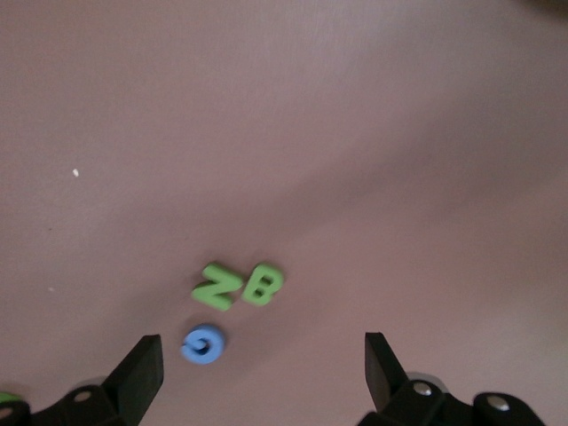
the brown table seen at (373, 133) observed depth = 0.255 m.
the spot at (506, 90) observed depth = 0.257 m.
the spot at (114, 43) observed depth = 0.224 m.
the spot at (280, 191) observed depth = 0.259 m.
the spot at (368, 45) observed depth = 0.241 m.
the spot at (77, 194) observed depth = 0.245 m.
